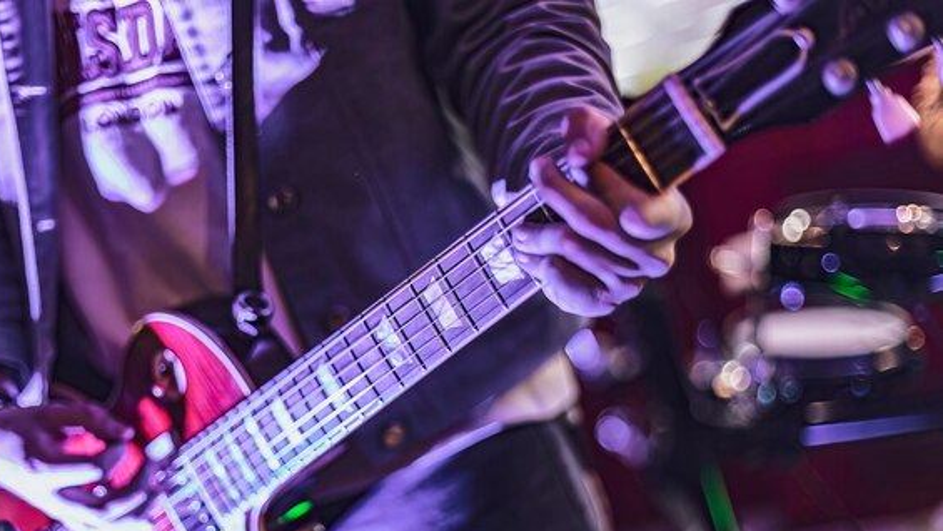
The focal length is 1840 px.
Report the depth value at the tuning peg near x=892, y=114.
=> about 1.05m
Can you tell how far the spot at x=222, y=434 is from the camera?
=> about 1.22m
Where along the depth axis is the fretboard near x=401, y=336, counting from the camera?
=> about 1.19m
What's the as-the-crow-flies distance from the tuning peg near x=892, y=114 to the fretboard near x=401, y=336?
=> about 0.34m
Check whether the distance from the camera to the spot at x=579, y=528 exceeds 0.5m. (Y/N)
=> Y
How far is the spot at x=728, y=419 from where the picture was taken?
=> about 1.60m
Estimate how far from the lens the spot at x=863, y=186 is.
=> about 1.61m
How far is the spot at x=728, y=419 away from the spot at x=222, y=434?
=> about 0.55m
